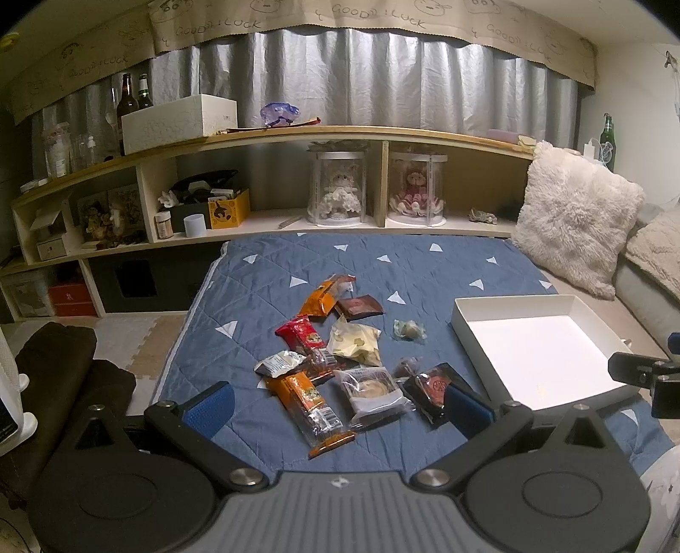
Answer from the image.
**Question:** If you stretched a string from the spot at pixel x=156, y=146 straight to the spot at pixel x=529, y=285, how long would it be? [inches]
**Answer:** 40.3 inches

**Question:** What's the 3D distance the spot at pixel x=168, y=266 to the spot at pixel x=434, y=420? [inches]
**Answer:** 35.4 inches

**Question:** What's the z-distance of the spot at pixel x=434, y=420 from the camera? [inches]
**Answer:** 14.8 inches

